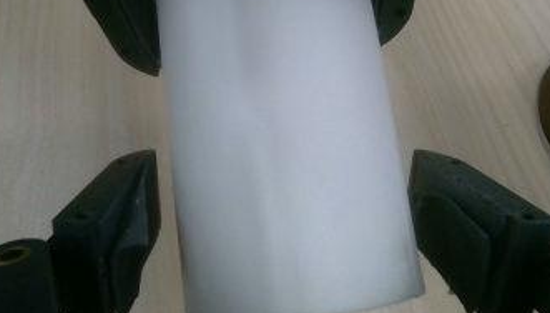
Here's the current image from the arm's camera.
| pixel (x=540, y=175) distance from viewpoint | 19 cm |
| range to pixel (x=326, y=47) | 8 cm |
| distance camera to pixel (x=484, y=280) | 7 cm |
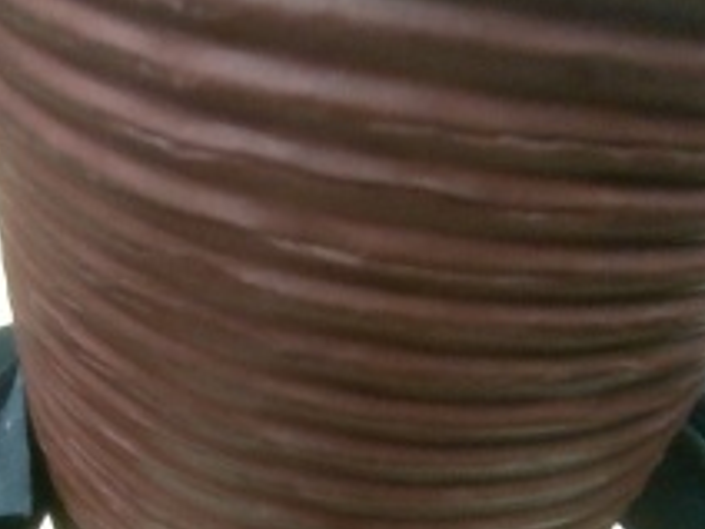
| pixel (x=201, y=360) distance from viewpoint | 5 cm |
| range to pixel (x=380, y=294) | 5 cm |
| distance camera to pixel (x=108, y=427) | 6 cm |
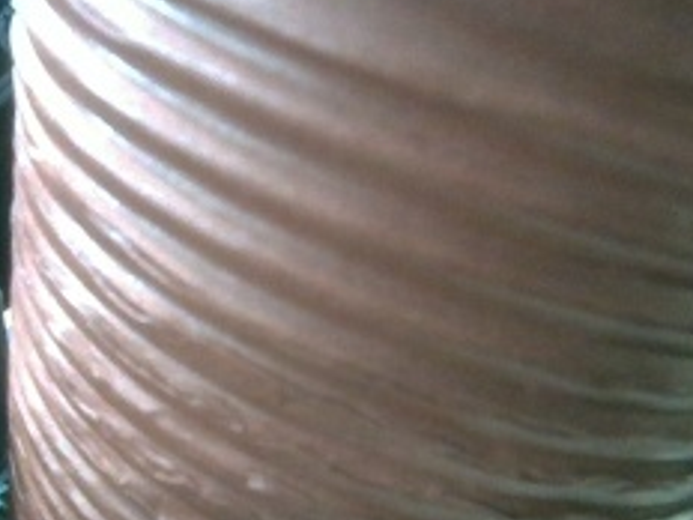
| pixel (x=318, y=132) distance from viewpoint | 5 cm |
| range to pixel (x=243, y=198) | 5 cm |
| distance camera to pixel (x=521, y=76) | 5 cm |
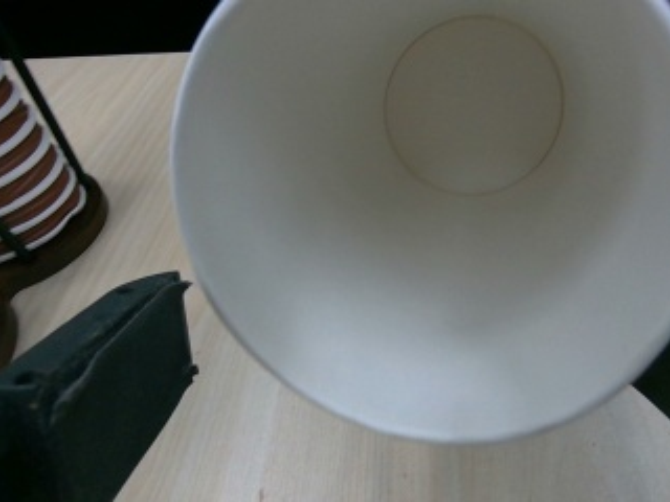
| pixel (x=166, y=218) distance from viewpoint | 31 cm |
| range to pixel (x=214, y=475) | 19 cm |
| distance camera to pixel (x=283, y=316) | 9 cm |
